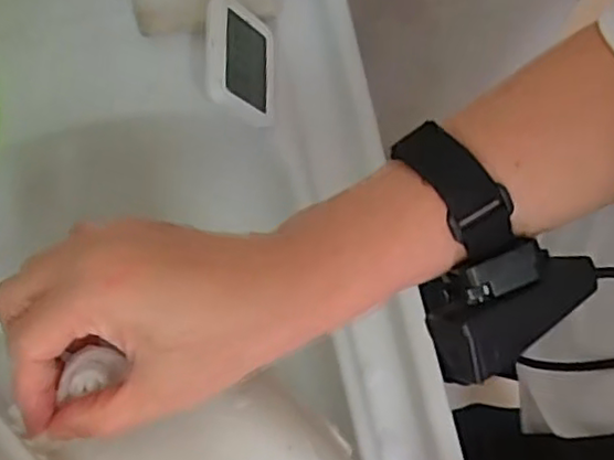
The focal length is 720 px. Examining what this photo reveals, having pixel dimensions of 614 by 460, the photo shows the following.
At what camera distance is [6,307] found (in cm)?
28.4

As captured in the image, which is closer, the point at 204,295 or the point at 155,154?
the point at 204,295

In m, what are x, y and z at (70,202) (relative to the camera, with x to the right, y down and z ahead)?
(-0.183, -0.021, 0.559)

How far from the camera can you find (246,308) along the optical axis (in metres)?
0.269

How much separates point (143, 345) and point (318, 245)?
77 millimetres

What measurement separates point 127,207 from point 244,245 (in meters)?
0.303

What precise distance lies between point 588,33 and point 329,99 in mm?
251

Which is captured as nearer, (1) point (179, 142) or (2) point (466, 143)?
(2) point (466, 143)

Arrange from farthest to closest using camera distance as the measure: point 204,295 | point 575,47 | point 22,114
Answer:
point 22,114 → point 575,47 → point 204,295

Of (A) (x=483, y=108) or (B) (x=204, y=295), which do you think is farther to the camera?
(A) (x=483, y=108)

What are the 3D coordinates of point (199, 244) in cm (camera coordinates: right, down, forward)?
(-4.2, 0.6, 28.4)

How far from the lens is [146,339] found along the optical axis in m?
0.265

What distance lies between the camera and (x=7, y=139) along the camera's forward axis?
1.756 feet

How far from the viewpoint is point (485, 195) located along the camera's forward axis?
0.285 meters

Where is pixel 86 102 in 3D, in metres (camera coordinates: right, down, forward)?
(-0.164, -0.096, 0.537)

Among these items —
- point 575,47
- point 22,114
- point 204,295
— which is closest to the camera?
point 204,295

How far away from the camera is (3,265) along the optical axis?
55.3 centimetres

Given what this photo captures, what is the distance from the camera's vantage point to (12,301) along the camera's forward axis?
0.932ft

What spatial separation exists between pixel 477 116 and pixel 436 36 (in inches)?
34.37

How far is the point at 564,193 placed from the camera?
296 millimetres

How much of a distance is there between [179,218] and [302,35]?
6.83 inches

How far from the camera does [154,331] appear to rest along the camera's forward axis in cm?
26.3

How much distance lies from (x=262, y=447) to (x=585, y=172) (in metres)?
0.178
